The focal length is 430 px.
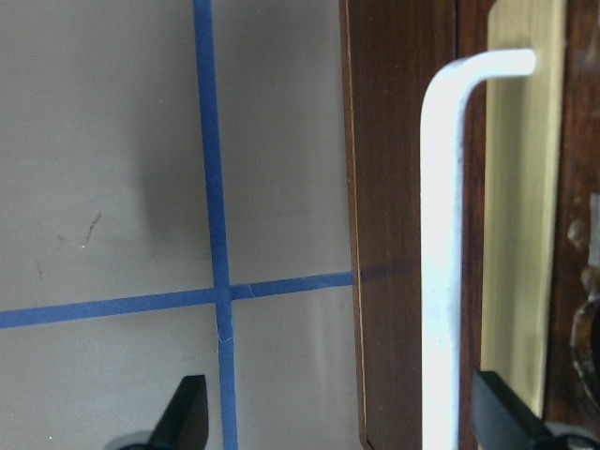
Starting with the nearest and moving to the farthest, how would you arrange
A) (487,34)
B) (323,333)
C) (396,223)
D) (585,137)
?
(585,137) < (487,34) < (396,223) < (323,333)

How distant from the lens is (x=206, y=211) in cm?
26.6

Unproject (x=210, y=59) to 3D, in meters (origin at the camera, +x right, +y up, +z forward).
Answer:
(-0.053, 0.096, 0.250)

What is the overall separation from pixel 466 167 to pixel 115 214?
0.631ft

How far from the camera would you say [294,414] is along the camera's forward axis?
31.2cm

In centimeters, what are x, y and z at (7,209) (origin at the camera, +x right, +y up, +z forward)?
(-16.0, 0.9, 23.5)

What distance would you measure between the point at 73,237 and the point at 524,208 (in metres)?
0.229

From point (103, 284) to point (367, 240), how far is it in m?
0.161

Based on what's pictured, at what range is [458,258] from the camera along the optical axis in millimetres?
136

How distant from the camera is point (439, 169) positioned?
0.425 ft

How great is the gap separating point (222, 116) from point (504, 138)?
0.547ft

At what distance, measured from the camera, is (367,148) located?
25.2 centimetres

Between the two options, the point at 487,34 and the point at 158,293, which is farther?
the point at 158,293

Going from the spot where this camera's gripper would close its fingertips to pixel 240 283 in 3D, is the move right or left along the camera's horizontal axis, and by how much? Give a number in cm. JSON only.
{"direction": "left", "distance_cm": 5.3}

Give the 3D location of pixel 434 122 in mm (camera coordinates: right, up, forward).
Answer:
(39, 31, 128)

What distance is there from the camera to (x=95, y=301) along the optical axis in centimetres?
25.8

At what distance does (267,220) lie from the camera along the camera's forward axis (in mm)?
279

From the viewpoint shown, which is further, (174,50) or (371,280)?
(371,280)

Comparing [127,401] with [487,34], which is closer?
[487,34]

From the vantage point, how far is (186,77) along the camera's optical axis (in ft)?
0.815

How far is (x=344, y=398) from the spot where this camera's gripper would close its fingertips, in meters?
0.177

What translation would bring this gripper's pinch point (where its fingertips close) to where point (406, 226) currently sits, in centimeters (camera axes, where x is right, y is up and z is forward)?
(4.1, 5.8, 6.3)

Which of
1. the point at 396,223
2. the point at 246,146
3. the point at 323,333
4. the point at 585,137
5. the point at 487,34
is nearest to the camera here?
the point at 585,137

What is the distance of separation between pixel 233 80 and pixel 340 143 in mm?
78

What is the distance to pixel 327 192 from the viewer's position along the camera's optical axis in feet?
0.941

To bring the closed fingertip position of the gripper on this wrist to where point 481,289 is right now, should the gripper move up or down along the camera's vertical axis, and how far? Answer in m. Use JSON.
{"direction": "up", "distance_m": 0.034}

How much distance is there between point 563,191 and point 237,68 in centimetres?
19.2
